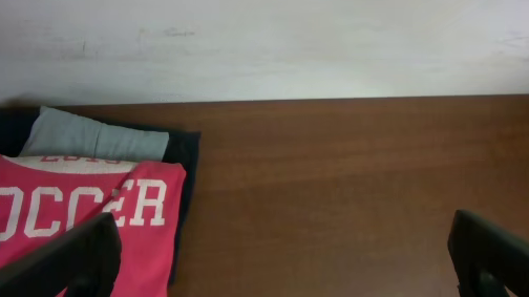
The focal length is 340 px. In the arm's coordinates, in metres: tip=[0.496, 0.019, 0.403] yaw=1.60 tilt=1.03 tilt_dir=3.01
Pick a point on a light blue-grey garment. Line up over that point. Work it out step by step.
Light blue-grey garment: pixel (66, 134)
Spot straight below the gripper: (199, 295)
Offset right in the image ≈ -0.180 m
Offset up in the image ≈ 0.158 m
Image right, in the arm's axes = (cos(yaw), sin(yaw)) = (cos(1.60), sin(1.60)) = (-0.029, 1.000)
Image up, in the arm's axes = (-sin(yaw), cos(yaw)) = (-1.000, -0.029)
Move = offset right × image right + offset up × image up = -0.180 × (-0.029, 1.000) + 0.158 × (-1.000, -0.029) = (-0.153, -0.185) m
Target = tip + move = (0.496, 0.019) + (-0.153, -0.185) = (0.343, -0.166) m
Length of the move = √((-0.153)² + (-0.185)²) = 0.240 m
Already lined up (within 0.02 m)? 0.240 ≥ 0.02, so no
